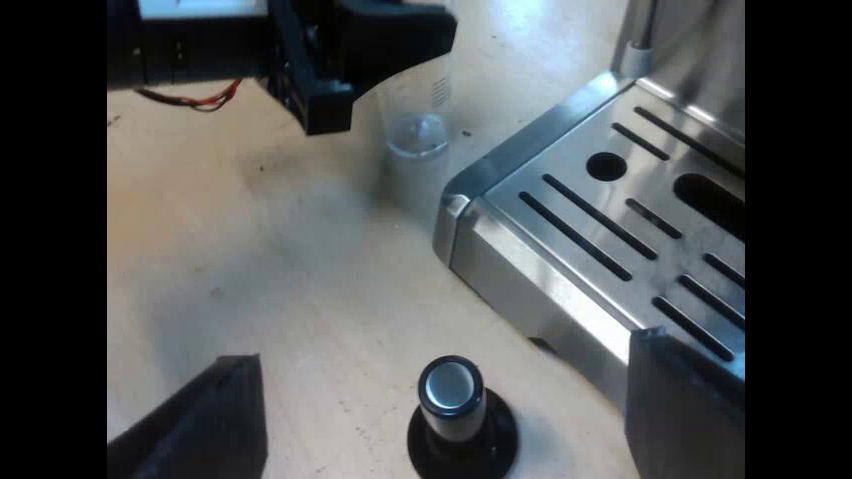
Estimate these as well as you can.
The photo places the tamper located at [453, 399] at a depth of 22.1 cm.
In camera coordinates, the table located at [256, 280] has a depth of 34.6 cm.
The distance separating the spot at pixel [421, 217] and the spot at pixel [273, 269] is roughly 9.0 cm.
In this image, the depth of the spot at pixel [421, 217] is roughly 35.8 cm.
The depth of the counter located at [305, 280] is 34.2 cm.
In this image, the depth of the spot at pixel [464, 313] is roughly 31.8 cm.
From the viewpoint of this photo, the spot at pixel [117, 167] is 41.1 cm away.
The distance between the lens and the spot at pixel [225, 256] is 35.8 cm.
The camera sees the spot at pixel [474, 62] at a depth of 42.9 cm.
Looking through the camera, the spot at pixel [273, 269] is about 34.9 cm away.
